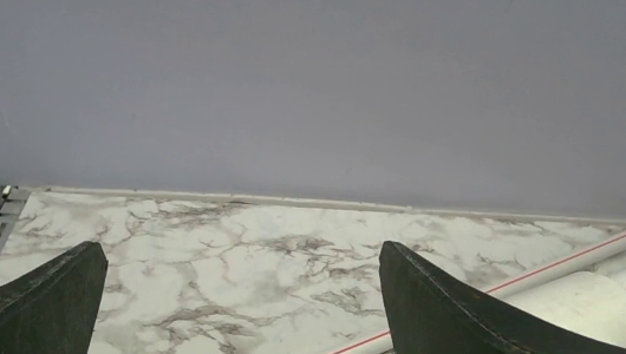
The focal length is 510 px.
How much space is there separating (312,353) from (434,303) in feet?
1.634

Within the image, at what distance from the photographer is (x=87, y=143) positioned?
2.261 ft

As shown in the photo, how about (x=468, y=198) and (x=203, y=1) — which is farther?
(x=468, y=198)

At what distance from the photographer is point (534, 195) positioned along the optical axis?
80.4 centimetres

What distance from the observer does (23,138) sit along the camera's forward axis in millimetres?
676

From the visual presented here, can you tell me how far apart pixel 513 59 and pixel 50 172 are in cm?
64.8

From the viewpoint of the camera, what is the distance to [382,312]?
0.634 metres

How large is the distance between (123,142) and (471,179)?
19.95 inches

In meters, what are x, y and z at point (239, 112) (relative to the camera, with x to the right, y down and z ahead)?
(-0.099, -0.085, 0.674)

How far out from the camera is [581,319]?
15.5cm

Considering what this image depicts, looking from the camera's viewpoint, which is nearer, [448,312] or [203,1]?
[448,312]

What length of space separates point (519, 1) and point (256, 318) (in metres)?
0.473

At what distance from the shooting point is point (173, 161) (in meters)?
0.718

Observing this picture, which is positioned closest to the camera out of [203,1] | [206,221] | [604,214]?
[203,1]

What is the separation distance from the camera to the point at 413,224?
768 mm

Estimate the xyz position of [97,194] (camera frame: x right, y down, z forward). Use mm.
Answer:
(-315, 25, 720)

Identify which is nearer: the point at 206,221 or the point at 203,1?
the point at 203,1

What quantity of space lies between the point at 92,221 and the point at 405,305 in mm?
641

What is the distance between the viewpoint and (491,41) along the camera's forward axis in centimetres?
63.6

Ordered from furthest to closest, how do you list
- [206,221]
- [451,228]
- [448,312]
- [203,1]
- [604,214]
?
[604,214], [451,228], [206,221], [203,1], [448,312]

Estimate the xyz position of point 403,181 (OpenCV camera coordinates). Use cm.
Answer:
(13.1, 0.7, 77.0)

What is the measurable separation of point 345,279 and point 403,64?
280 millimetres

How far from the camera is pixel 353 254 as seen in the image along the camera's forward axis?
0.703 meters
